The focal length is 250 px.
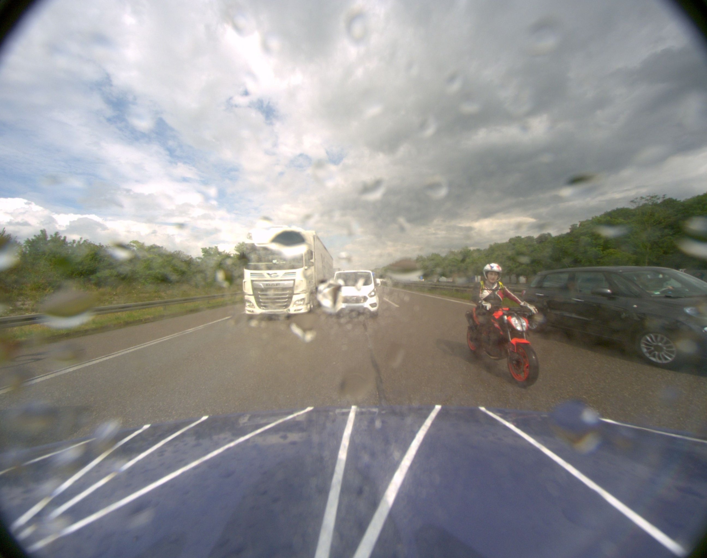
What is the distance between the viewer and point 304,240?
10064 mm

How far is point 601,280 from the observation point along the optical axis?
486 centimetres

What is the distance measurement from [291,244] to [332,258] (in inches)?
563

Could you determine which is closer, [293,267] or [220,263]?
[293,267]

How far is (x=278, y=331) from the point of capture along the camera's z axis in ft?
29.0

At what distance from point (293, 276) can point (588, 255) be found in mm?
48912

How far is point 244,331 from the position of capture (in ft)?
28.1

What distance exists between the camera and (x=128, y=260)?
2038cm

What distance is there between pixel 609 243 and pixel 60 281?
59.7 metres

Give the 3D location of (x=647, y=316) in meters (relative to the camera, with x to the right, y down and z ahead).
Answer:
(4.69, 0.55, 3.98)

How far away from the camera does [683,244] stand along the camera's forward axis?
4419cm

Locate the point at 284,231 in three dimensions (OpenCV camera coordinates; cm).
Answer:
(-281, -203, 996)

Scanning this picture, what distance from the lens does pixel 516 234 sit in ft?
201

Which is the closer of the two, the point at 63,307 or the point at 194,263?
the point at 63,307

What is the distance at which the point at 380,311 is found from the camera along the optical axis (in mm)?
12296

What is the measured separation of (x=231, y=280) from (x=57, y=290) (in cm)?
1984

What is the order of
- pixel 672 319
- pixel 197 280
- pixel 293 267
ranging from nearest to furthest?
pixel 672 319 < pixel 293 267 < pixel 197 280

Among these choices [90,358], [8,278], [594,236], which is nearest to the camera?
[90,358]

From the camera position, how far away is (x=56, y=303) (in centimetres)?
1394

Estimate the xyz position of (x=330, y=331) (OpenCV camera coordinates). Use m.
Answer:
(-0.80, 1.61, 8.01)

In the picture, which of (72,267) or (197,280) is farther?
(197,280)

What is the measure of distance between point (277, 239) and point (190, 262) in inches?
993

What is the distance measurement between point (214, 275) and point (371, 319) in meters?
26.1
